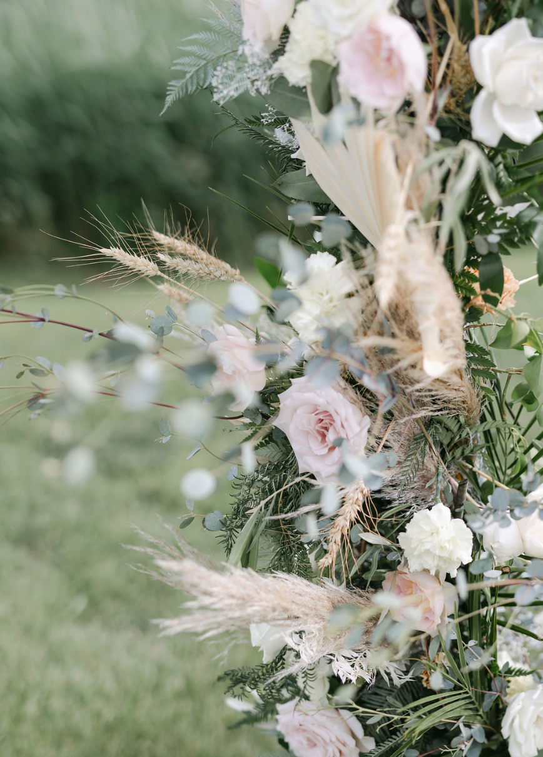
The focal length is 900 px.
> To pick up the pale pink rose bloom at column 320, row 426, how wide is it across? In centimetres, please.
about 8.4 cm
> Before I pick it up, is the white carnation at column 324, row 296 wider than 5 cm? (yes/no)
yes
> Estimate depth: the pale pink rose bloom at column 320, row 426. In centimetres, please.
about 78.0 cm
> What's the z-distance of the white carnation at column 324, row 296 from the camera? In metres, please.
about 0.715 m
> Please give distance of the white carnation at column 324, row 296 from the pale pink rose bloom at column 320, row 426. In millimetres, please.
about 125 mm
